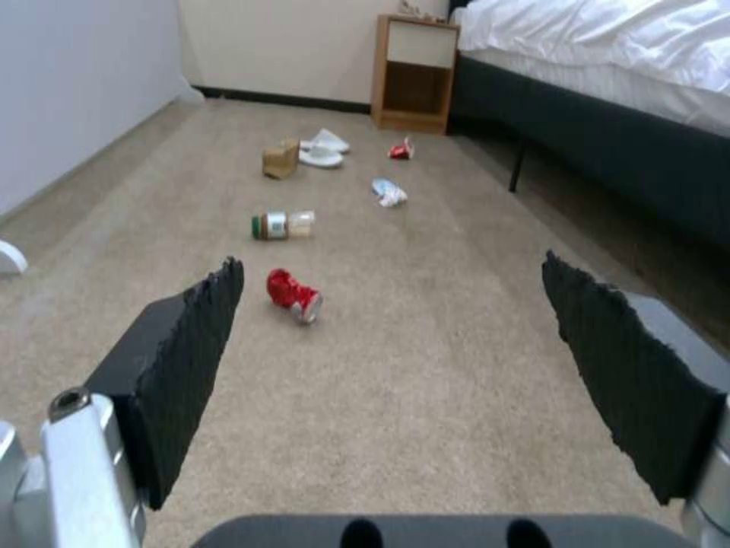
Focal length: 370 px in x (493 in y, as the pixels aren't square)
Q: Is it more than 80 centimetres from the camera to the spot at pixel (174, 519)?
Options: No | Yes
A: No
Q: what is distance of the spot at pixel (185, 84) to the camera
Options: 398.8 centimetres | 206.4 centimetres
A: 206.4 centimetres
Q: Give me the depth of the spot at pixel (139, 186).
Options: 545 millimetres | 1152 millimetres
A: 1152 millimetres
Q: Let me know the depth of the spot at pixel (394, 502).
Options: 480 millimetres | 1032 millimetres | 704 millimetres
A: 480 millimetres
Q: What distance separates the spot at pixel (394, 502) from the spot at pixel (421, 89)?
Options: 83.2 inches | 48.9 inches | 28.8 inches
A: 83.2 inches
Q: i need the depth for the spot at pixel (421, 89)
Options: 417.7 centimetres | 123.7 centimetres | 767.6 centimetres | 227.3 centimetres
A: 227.3 centimetres
